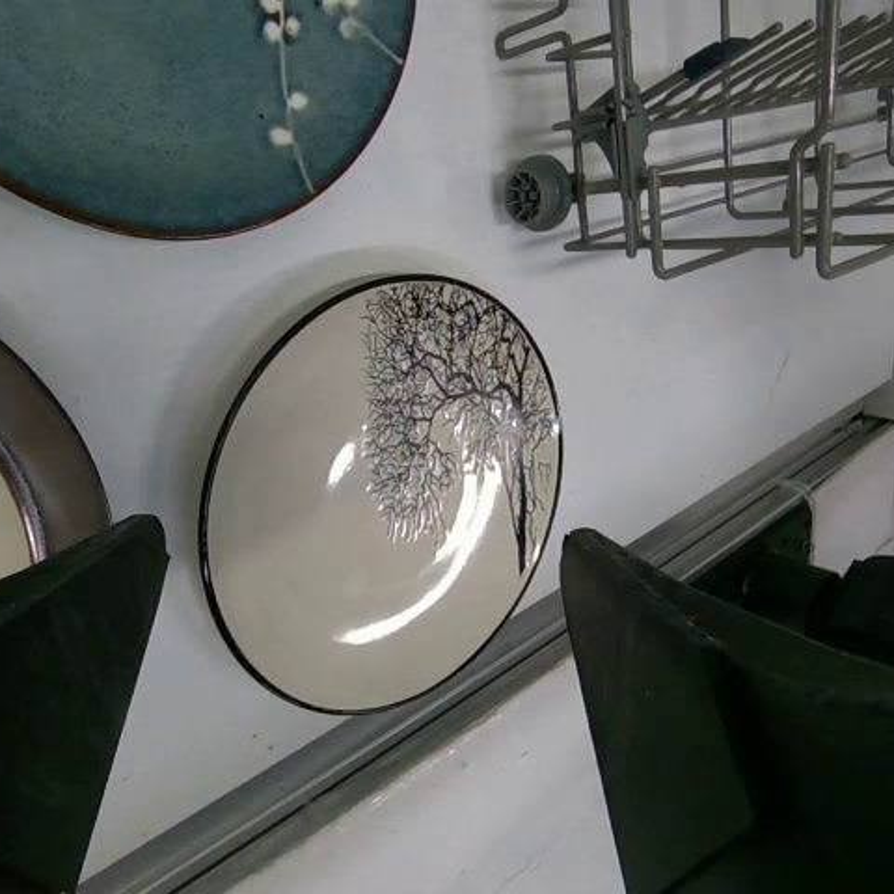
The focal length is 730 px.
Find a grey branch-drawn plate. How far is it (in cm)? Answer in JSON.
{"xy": [384, 474], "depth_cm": 36.4}
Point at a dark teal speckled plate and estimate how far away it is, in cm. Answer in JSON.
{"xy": [166, 120], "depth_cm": 26.0}
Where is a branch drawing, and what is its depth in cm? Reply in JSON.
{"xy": [459, 395], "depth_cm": 37.6}
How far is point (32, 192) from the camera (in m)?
0.228
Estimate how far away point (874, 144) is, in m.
0.575
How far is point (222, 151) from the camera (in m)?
0.270
